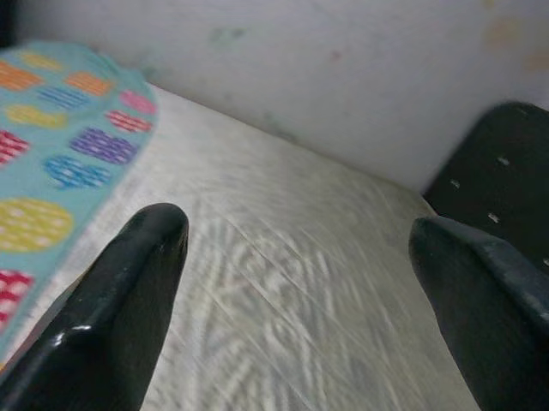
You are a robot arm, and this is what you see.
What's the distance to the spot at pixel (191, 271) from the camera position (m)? 0.650
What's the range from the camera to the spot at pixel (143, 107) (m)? 1.143
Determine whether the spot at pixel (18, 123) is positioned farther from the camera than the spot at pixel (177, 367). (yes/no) yes
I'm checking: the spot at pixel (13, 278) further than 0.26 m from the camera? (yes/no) yes
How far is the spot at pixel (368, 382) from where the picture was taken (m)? 0.616
